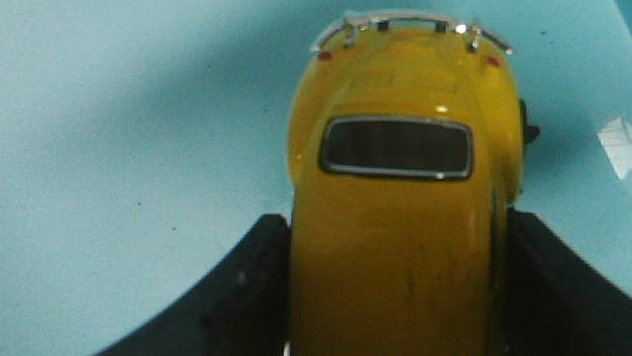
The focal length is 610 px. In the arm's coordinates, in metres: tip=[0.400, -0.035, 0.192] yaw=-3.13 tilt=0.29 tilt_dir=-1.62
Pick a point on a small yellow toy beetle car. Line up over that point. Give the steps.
Small yellow toy beetle car: at (408, 140)
Where the gripper would land: (394, 290)
Gap right in the image ≈ 0.000 m
Gap up in the image ≈ 0.030 m
Image right, in the arm's axes = (cos(yaw), sin(yaw)) = (cos(-3.13), sin(-3.13)) = (-1.000, -0.012)
Image up, in the arm's axes = (-sin(yaw), cos(yaw)) = (0.012, -1.000)
Move = gap right × image right + gap up × image up = 0.000 × (-1.000, -0.012) + 0.030 × (0.012, -1.000) = (0.000, -0.030) m
Goal = tip + move = (0.400, -0.035) + (0.000, -0.030) = (0.400, -0.065) m
Distance to move = √(0.000² + (-0.030)²) = 0.030 m
Lined up already (within 0.02 m)? 0.030 ≥ 0.02, so no
